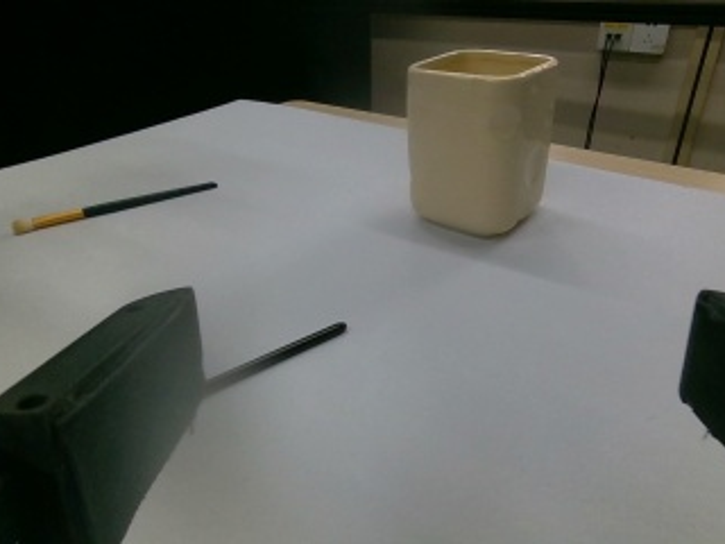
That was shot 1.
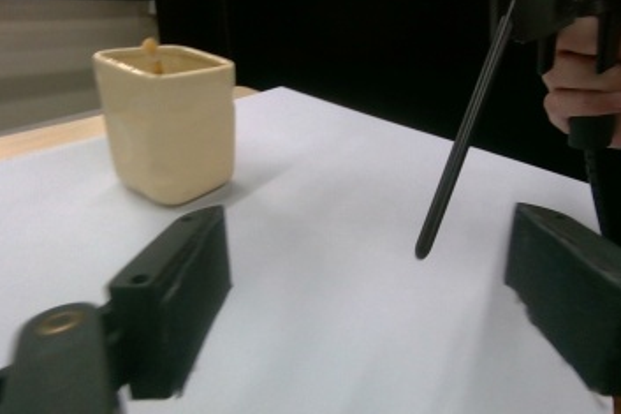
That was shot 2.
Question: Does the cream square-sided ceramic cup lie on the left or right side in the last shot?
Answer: left

